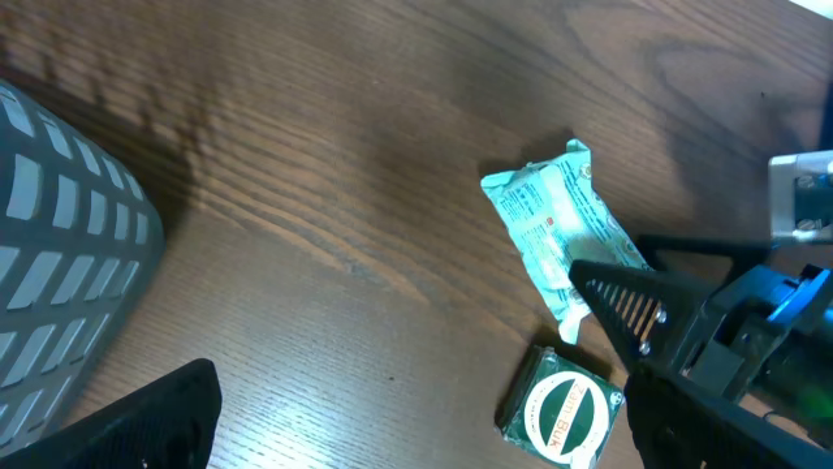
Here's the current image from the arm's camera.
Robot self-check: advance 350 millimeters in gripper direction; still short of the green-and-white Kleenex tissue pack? No
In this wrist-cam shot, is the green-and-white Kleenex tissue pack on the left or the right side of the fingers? Right
